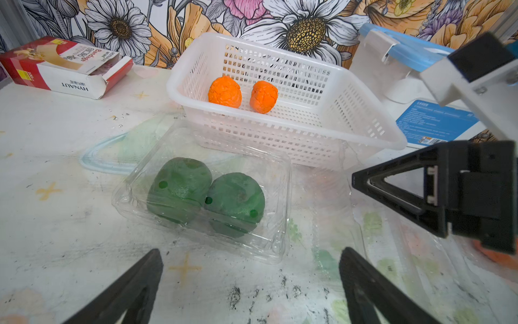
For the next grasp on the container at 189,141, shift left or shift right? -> left
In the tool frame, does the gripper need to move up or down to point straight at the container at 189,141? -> down
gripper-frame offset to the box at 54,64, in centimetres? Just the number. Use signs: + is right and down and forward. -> (-33.6, -8.0, 27.7)
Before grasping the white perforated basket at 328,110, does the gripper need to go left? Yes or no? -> No.
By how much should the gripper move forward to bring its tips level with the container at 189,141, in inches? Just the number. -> 9.0
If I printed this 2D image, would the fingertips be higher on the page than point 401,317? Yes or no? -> Yes.
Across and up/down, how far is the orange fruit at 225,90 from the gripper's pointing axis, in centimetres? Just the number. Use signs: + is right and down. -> (-5.2, -3.8)
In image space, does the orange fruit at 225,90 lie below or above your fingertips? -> Above.
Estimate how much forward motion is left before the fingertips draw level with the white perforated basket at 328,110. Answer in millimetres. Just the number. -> 384
